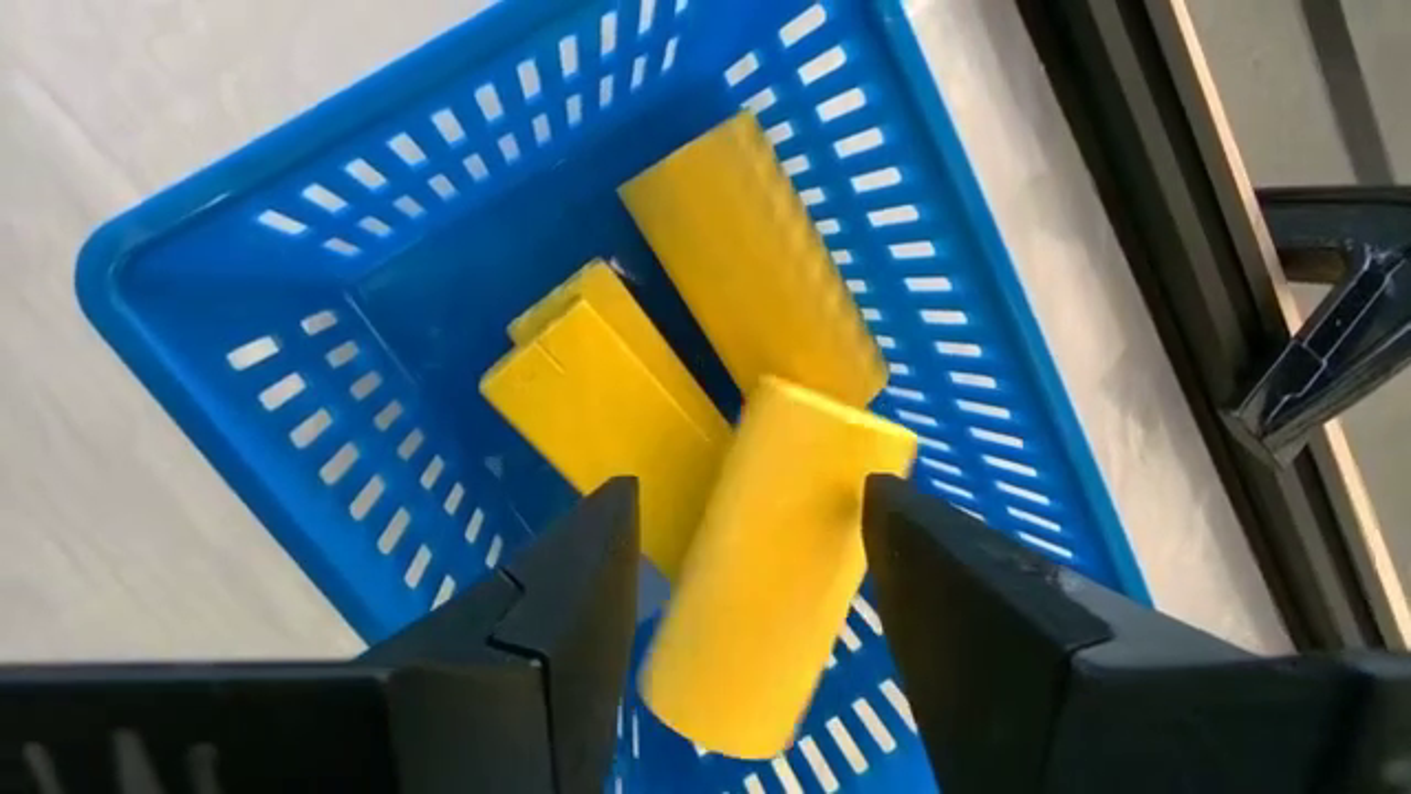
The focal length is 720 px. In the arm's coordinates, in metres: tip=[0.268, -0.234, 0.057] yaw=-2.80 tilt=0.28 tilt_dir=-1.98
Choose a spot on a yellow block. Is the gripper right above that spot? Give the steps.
Yellow block: pixel (777, 563)
Where the gripper would land: (768, 509)
Offset right in the image ≈ 0.002 m
Offset up in the image ≈ -0.009 m
Image right, in the arm's axes = (cos(yaw), sin(yaw)) = (cos(-2.80), sin(-2.80)) = (-0.942, -0.335)
Image up, in the arm's axes = (-sin(yaw), cos(yaw)) = (0.335, -0.942)
Move = offset right × image right + offset up × image up = 0.002 × (-0.942, -0.335) + (-0.009) × (0.335, -0.942) = (-0.005, 0.008) m
Goal = tip + move = (0.268, -0.234) + (-0.005, 0.008) = (0.263, -0.226) m
Length of the move = √((-0.005)² + 0.008²) = 0.009 m
Lined up (within 0.02 m)? 0.009 < 0.02, so yes
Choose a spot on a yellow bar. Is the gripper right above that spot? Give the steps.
Yellow bar: pixel (585, 400)
Where the gripper would land: (768, 509)
Offset right in the image ≈ -0.027 m
Offset up in the image ≈ 0.014 m
Image right, in the arm's axes = (cos(yaw), sin(yaw)) = (cos(-2.80), sin(-2.80)) = (-0.942, -0.335)
Image up, in the arm's axes = (-sin(yaw), cos(yaw)) = (0.335, -0.942)
Move = offset right × image right + offset up × image up = -0.027 × (-0.942, -0.335) + 0.014 × (0.335, -0.942) = (0.030, -0.004) m
Goal = tip + move = (0.268, -0.234) + (0.030, -0.004) = (0.298, -0.238) m
Length of the move = √(0.030² + (-0.004)²) = 0.030 m
Lined up (within 0.02 m)? 0.030 ≥ 0.02, so no
